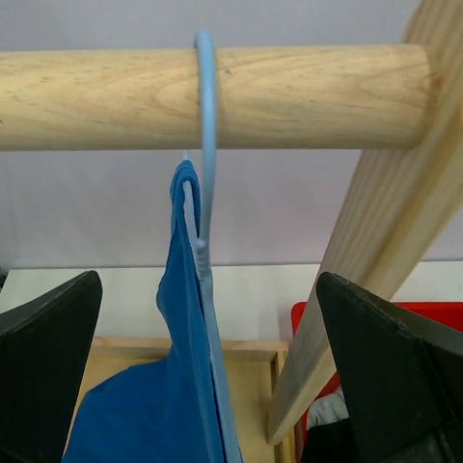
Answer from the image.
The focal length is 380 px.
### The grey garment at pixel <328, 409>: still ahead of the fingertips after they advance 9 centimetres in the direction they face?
Nope

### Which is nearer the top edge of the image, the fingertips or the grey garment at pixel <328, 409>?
The fingertips

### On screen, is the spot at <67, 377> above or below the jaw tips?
Below

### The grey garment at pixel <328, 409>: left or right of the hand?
Right

